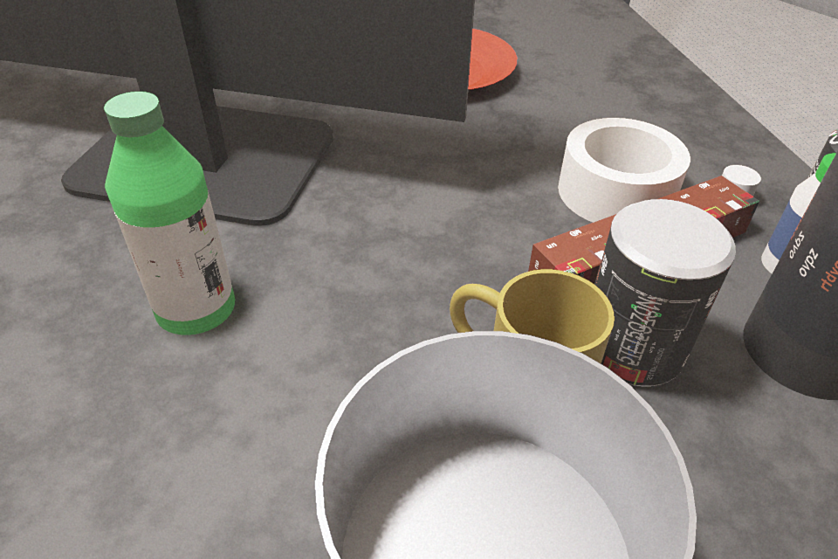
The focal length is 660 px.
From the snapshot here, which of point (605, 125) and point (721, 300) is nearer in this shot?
point (721, 300)

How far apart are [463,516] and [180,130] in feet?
1.36

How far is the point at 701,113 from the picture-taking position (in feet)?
2.38

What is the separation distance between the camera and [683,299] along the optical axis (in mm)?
391

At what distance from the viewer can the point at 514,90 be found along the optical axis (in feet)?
2.48

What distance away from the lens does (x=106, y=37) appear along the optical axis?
0.57 metres

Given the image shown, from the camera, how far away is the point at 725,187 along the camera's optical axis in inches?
22.24

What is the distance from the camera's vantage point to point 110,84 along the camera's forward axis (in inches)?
29.55

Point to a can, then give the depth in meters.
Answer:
(660, 286), 0.387 meters

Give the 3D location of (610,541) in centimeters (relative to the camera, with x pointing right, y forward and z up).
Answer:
(10.8, 37.1, -14.7)

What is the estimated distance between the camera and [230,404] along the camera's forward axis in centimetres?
43.8

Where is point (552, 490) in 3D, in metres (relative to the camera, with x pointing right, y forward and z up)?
(0.079, 0.393, -0.126)

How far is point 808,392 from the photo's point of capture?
44.9cm

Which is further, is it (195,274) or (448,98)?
(448,98)

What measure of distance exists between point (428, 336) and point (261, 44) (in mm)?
277

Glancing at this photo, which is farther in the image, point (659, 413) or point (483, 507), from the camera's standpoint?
point (659, 413)

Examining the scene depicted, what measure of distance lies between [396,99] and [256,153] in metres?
0.17

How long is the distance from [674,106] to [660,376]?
409 millimetres
